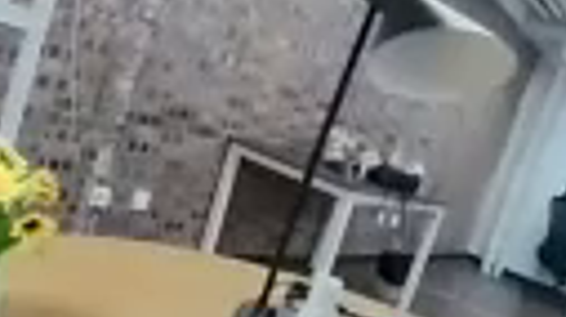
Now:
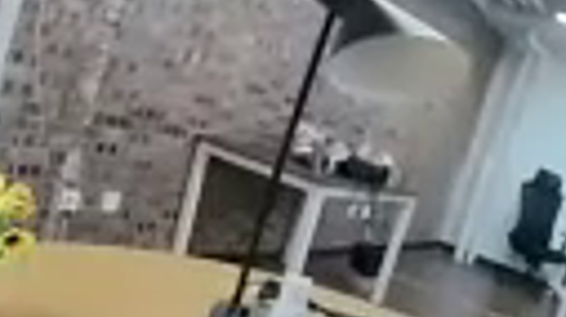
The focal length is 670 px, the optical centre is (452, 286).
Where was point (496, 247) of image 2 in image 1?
[524, 261]
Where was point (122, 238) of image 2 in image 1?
[150, 236]
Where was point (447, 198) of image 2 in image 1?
[476, 211]
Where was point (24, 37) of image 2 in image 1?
[60, 32]
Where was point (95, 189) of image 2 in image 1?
[126, 187]
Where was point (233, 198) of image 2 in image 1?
[263, 201]
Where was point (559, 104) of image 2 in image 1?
out of view
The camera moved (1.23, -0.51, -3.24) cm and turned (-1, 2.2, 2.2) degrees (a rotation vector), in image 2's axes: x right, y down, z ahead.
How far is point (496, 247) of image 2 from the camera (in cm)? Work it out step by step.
Same point in image 1: (524, 261)
Lens distortion: small
Without the rotation = (524, 261) rotated by (1, -2.2, -2.2) degrees = (497, 247)
Disparity in x = 497 − 496 = 1 px, too small to triangulate
Depth ≈ 562.2 cm
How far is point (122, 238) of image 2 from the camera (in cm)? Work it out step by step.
Same point in image 1: (150, 236)
Lens distortion: too large to triangulate
Depth ≈ 303.2 cm
